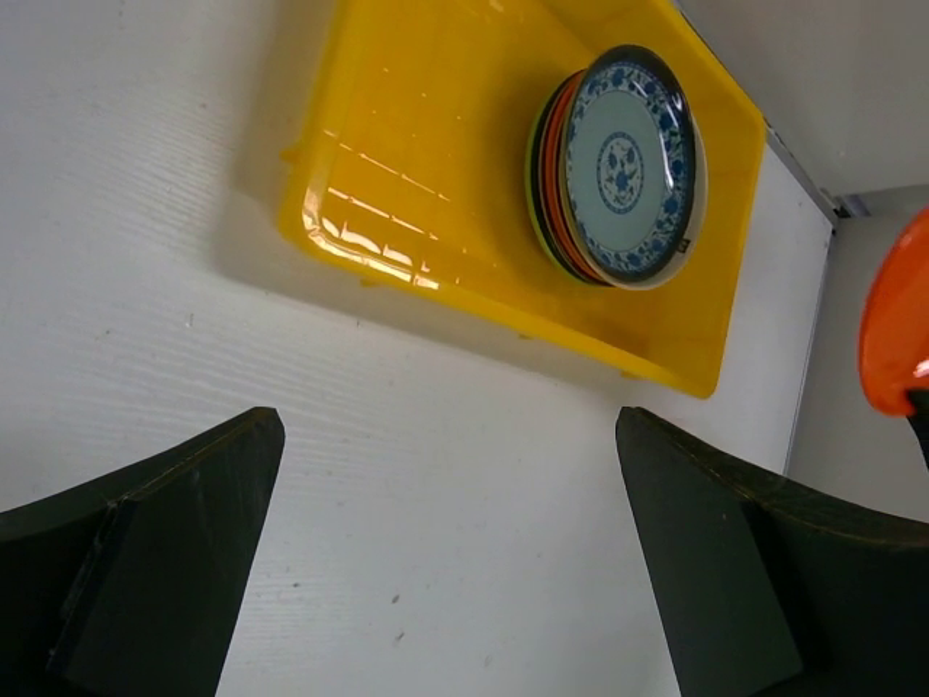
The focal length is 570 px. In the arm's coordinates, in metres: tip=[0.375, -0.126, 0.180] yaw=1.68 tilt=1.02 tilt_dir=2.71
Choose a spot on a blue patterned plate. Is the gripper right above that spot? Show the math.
Blue patterned plate: pixel (627, 160)
Where the gripper would land: (240, 372)
Error right in the picture ≈ 0.247 m
Error up in the picture ≈ 0.133 m
Picture right, in the arm's axes = (cos(yaw), sin(yaw)) = (cos(1.68), sin(1.68)) = (-0.109, 0.994)
Picture up, in the arm's axes = (-sin(yaw), cos(yaw)) = (-0.994, -0.109)
Move = error right · picture right + error up · picture up = 0.247 · (-0.109, 0.994) + 0.133 · (-0.994, -0.109) = (-0.159, 0.231) m
Goal = tip + move = (0.375, -0.126) + (-0.159, 0.231) = (0.216, 0.105) m
Distance to move = √((-0.159)² + 0.231²) = 0.280 m
Lined up (within 0.02 m)? 0.280 ≥ 0.02, so no
